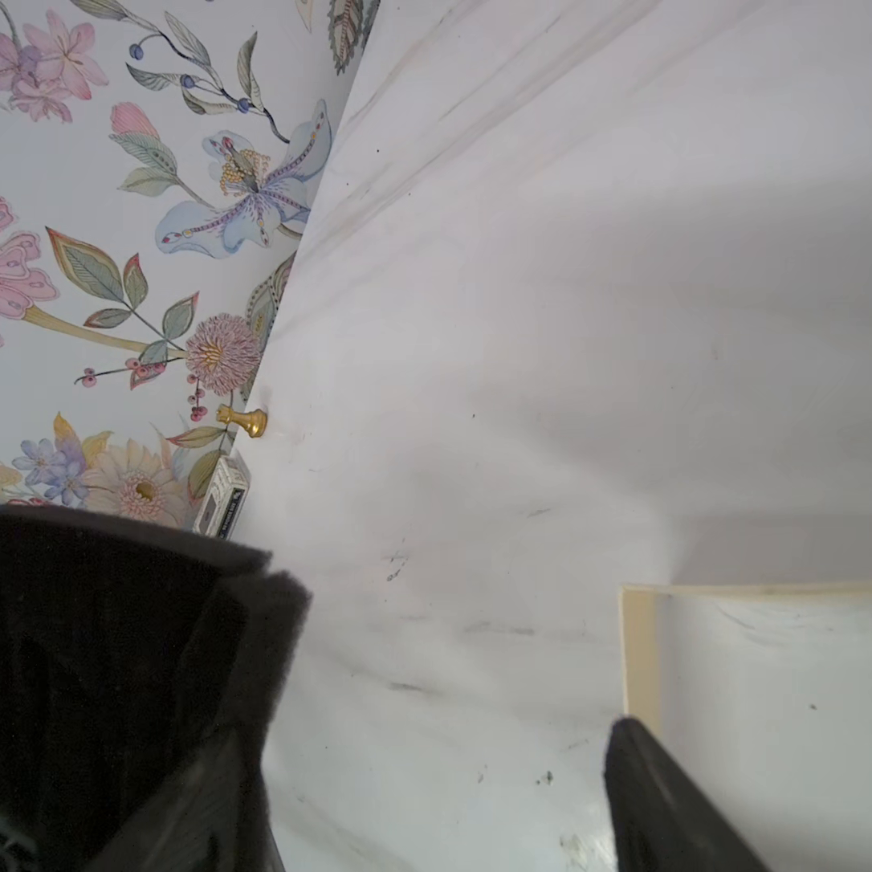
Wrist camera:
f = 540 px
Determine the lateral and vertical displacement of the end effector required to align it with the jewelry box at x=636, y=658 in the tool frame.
right by 8.4 cm and down by 6.7 cm

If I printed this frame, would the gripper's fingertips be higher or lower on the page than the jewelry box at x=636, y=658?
lower

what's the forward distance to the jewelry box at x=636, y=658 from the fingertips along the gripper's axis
approximately 9.1 cm

